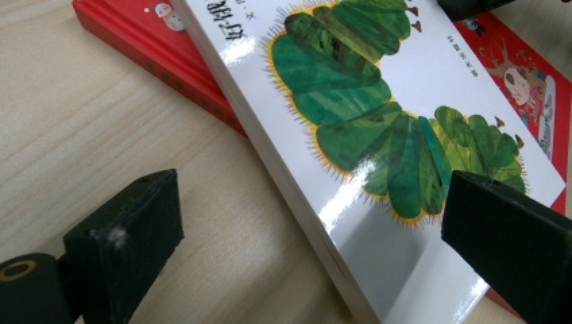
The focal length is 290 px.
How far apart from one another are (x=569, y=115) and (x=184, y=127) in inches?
9.59

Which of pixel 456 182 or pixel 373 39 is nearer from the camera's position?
pixel 456 182

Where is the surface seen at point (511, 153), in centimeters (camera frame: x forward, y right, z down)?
(13.3, 10.3, -0.4)

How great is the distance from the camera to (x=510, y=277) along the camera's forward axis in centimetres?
6.9

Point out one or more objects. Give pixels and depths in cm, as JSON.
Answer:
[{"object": "white caterpillar book", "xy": [377, 122], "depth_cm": 11.4}]

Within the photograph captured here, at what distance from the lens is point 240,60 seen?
102mm

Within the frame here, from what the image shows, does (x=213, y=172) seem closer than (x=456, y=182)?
No

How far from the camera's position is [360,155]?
107mm

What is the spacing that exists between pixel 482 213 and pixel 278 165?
0.060 m

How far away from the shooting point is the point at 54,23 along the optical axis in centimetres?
10.6

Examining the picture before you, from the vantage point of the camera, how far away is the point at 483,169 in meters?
0.122

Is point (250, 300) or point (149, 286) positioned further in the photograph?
point (250, 300)

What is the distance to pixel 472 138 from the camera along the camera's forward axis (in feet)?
0.428

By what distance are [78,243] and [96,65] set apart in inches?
3.21

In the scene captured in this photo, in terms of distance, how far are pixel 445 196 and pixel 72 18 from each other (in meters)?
0.155

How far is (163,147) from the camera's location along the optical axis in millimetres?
107

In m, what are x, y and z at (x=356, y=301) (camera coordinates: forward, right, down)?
(0.100, 0.024, 0.048)

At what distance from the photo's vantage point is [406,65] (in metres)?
0.130
